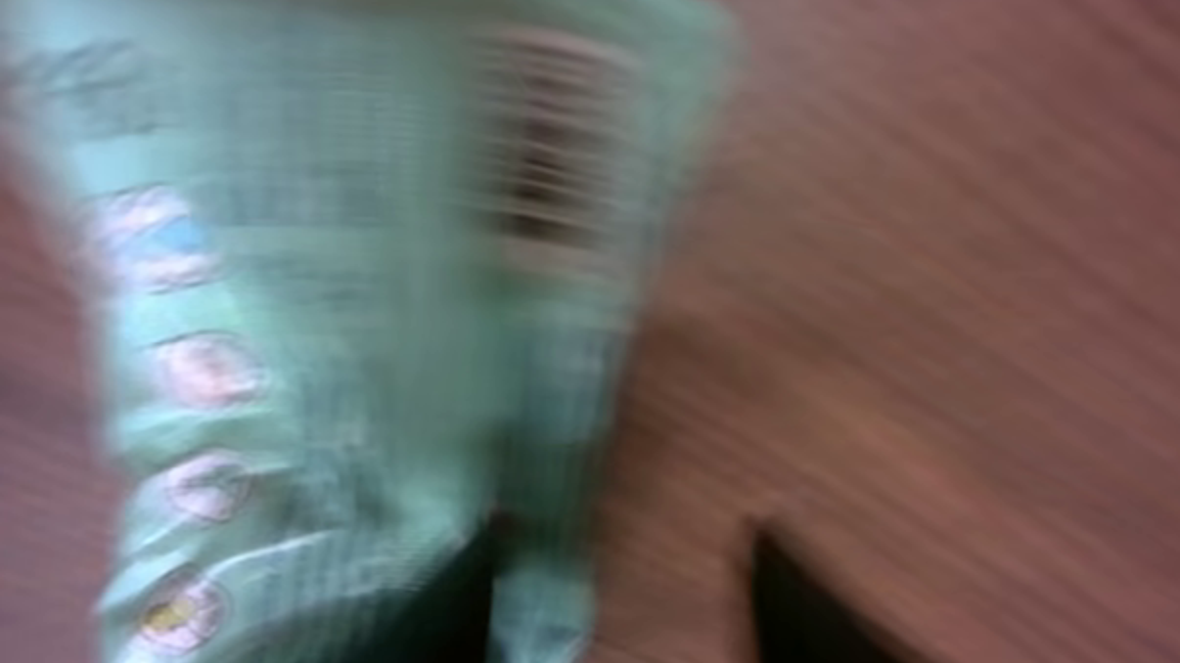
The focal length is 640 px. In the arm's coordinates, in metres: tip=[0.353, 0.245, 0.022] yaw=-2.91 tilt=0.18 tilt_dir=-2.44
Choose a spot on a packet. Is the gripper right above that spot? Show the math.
Packet: at (353, 302)
Where the gripper would land: (598, 459)
Offset right in the image: about -0.039 m
Offset up in the image: about 0.033 m
Image right, in the arm's axes = (cos(yaw), sin(yaw)) = (cos(-2.91), sin(-2.91)) = (-0.973, -0.230)
Image up, in the arm's axes = (-sin(yaw), cos(yaw)) = (0.230, -0.973)
Move = offset right * image right + offset up * image up = -0.039 * (-0.973, -0.230) + 0.033 * (0.230, -0.973) = (0.046, -0.023) m
Goal = tip + move = (0.353, 0.245) + (0.046, -0.023) = (0.399, 0.222) m
Distance to move = sqrt(0.046^2 + (-0.023)^2) = 0.051 m
Lined up (within 0.02 m)? 0.051 >= 0.02, so no
